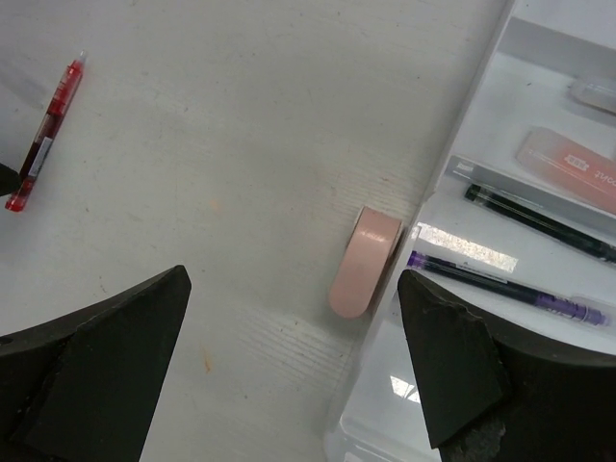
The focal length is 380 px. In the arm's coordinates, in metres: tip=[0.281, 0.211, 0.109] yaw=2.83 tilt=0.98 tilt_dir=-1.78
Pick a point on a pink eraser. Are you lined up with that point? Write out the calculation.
Pink eraser: at (568, 164)
Spot straight below the gripper: (319, 274)
Gap right in the picture ≈ 0.140 m
Gap up in the picture ≈ 0.063 m
Picture right, in the arm's axes = (cos(yaw), sin(yaw)) = (cos(2.83), sin(2.83)) = (-0.952, 0.307)
Picture up, in the arm's axes = (-sin(yaw), cos(yaw)) = (-0.307, -0.952)
Move = gap right × picture right + gap up × picture up = 0.140 × (-0.952, 0.307) + 0.063 × (-0.307, -0.952) = (-0.153, -0.017) m
Target = tip + move = (0.281, 0.211) + (-0.153, -0.017) = (0.128, 0.194) m
Length of the move = √((-0.153)² + (-0.017)²) = 0.154 m
Lined up (within 0.02 m)? 0.154 ≥ 0.02, so no
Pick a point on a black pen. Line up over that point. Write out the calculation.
Black pen: at (539, 221)
Spot straight below the gripper: (319, 274)
Gap right in the picture ≈ 0.128 m
Gap up in the picture ≈ 0.032 m
Picture right, in the arm's axes = (cos(yaw), sin(yaw)) = (cos(2.83), sin(2.83)) = (-0.952, 0.307)
Picture up, in the arm's axes = (-sin(yaw), cos(yaw)) = (-0.307, -0.952)
Move = gap right × picture right + gap up × picture up = 0.128 × (-0.952, 0.307) + 0.032 × (-0.307, -0.952) = (-0.132, 0.009) m
Target = tip + move = (0.281, 0.211) + (-0.132, 0.009) = (0.149, 0.220) m
Length of the move = √((-0.132)² + 0.009²) = 0.132 m
Lined up before the move (within 0.02 m)? 0.132 ≥ 0.02, so no
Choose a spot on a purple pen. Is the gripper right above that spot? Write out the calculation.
Purple pen: at (510, 285)
Spot straight below the gripper: (319, 274)
Gap right in the picture ≈ 0.113 m
Gap up in the picture ≈ -0.005 m
Picture right, in the arm's axes = (cos(yaw), sin(yaw)) = (cos(2.83), sin(2.83)) = (-0.952, 0.307)
Picture up, in the arm's axes = (-sin(yaw), cos(yaw)) = (-0.307, -0.952)
Move = gap right × picture right + gap up × picture up = 0.113 × (-0.952, 0.307) + (-0.005) × (-0.307, -0.952) = (-0.106, 0.039) m
Target = tip + move = (0.281, 0.211) + (-0.106, 0.039) = (0.175, 0.250) m
Length of the move = √((-0.106)² + 0.039²) = 0.113 m
Lined up (within 0.02 m)? 0.113 ≥ 0.02, so no
